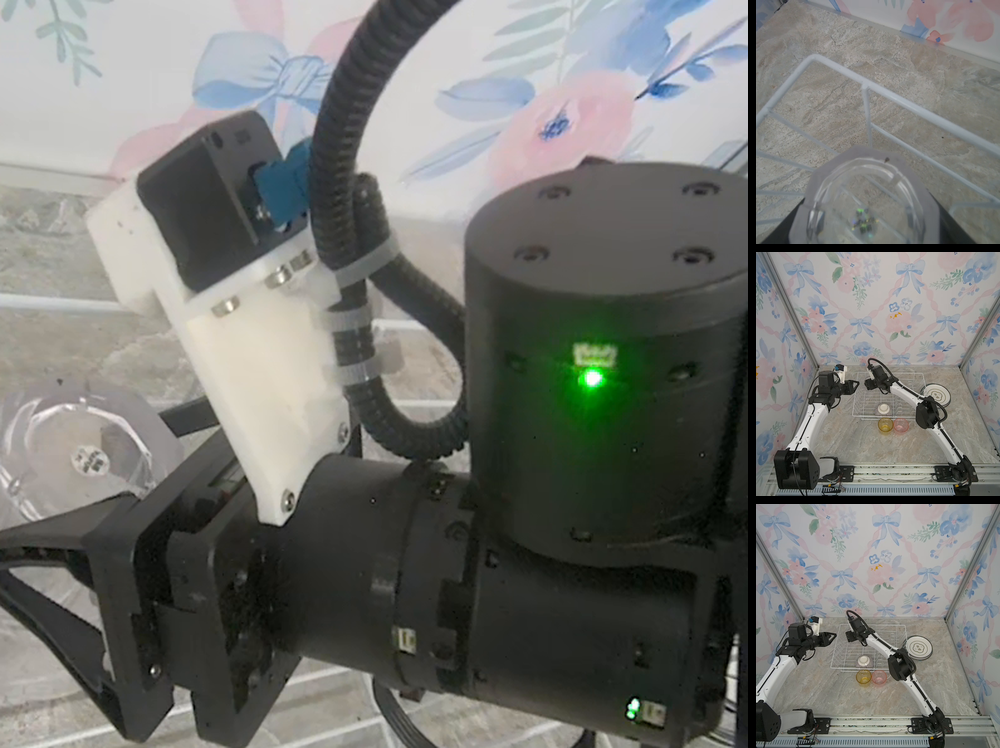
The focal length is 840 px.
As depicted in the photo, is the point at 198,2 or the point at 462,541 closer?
the point at 462,541

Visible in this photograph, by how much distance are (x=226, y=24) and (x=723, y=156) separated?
554 mm

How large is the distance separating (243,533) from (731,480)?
0.110 m

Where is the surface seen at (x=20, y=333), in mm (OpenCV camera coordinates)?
(-182, -18, 414)

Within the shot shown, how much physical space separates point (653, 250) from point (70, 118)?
428 millimetres

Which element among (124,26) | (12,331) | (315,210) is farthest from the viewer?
(124,26)

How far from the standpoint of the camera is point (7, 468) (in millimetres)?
251

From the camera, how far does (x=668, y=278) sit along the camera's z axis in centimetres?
15.0

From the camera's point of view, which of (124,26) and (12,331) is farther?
(124,26)

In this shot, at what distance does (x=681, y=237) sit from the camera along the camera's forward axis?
161 millimetres

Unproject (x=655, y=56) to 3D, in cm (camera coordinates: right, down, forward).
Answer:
(20.5, -21.9, 71.4)

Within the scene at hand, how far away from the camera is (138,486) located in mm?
276

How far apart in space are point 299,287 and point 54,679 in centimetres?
22.4

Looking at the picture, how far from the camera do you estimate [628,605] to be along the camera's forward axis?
18.7 centimetres

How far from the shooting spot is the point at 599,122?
2.456 feet

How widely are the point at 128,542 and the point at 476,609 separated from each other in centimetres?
8.5

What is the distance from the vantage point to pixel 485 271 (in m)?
0.159

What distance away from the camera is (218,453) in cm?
23.3

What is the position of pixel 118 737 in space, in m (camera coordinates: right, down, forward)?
(-0.109, 0.143, 0.329)

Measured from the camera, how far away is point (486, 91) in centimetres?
65.6

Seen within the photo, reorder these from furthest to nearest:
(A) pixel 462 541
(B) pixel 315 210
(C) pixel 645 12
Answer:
1. (C) pixel 645 12
2. (A) pixel 462 541
3. (B) pixel 315 210

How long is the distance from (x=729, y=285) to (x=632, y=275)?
1.5cm

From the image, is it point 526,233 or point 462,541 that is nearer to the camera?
point 526,233
